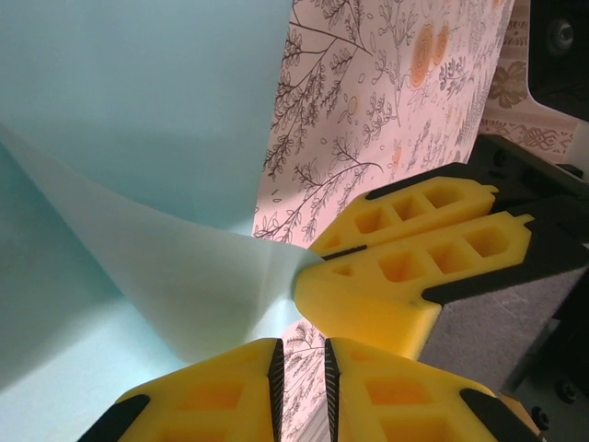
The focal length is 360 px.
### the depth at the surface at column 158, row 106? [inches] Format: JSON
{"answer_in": 3.5}

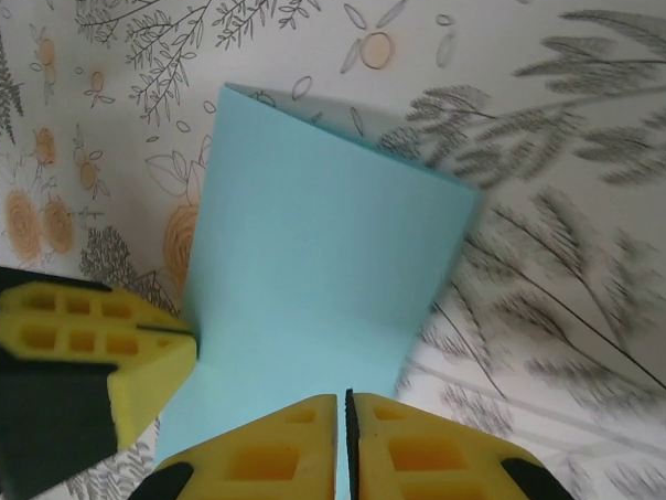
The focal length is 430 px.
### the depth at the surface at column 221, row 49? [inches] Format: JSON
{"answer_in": 5.6}

